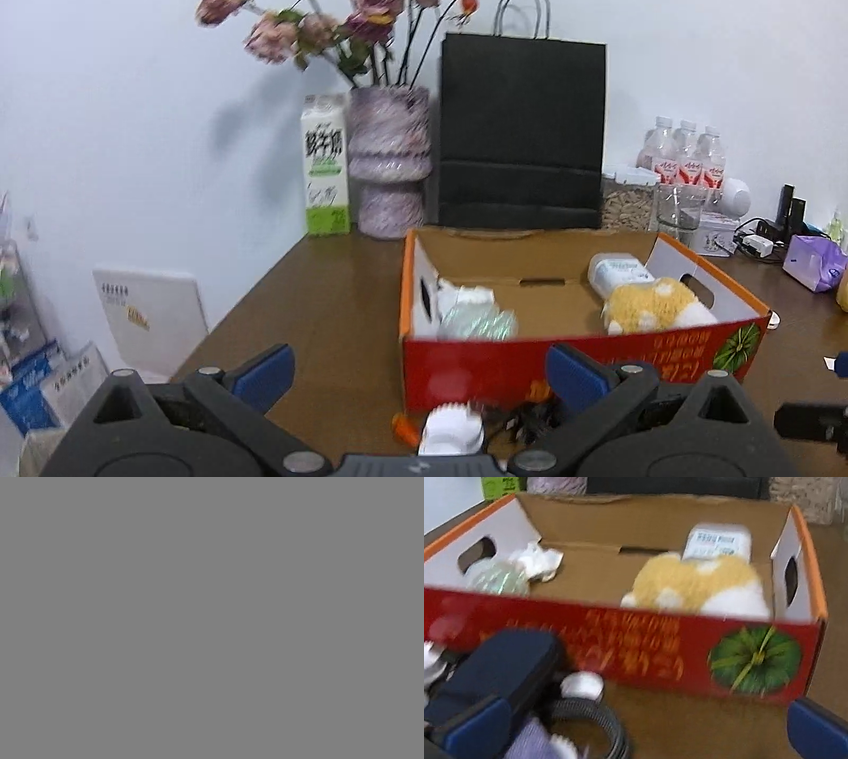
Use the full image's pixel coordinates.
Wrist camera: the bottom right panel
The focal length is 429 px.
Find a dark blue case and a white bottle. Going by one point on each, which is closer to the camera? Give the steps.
Dark blue case: at (501, 676), depth ~ 23.1 cm
White bottle: at (719, 541), depth ~ 40.4 cm
Compare the depths: 23.1 < 40.4
Closer to the camera: dark blue case
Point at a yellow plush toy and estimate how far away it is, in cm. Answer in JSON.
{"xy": [701, 584], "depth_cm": 32.2}
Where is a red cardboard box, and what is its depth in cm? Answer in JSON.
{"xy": [592, 639], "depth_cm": 27.7}
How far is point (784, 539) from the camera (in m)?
0.417
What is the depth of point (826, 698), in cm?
27.9
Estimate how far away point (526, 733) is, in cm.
22.2
